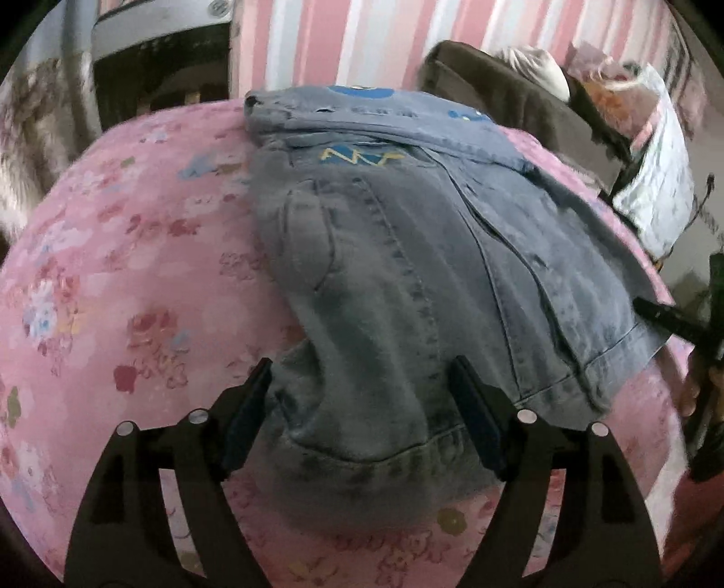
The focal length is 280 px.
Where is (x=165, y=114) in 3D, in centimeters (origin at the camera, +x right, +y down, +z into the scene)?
(-35.1, -31.5, 33.2)

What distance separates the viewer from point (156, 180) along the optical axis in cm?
20.9

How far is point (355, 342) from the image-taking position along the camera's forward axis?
120 mm

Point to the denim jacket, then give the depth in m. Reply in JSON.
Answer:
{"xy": [407, 253], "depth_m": 0.156}

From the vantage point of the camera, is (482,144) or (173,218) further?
(482,144)

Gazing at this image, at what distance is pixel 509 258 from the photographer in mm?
179

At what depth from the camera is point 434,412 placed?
10.8 centimetres

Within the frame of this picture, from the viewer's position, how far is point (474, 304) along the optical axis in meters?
0.146

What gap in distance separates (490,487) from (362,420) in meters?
0.079

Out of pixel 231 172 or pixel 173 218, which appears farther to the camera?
pixel 231 172

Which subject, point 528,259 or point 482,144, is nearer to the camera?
point 528,259

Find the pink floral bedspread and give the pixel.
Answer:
(113,272)

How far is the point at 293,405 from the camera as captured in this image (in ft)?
0.348

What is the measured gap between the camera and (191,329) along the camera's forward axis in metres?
0.130

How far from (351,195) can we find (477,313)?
0.375 feet

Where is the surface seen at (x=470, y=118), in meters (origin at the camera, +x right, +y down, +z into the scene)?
(0.187, -0.295, 0.389)

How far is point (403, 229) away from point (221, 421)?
0.143m

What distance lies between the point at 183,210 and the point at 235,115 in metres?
0.250

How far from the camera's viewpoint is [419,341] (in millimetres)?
124
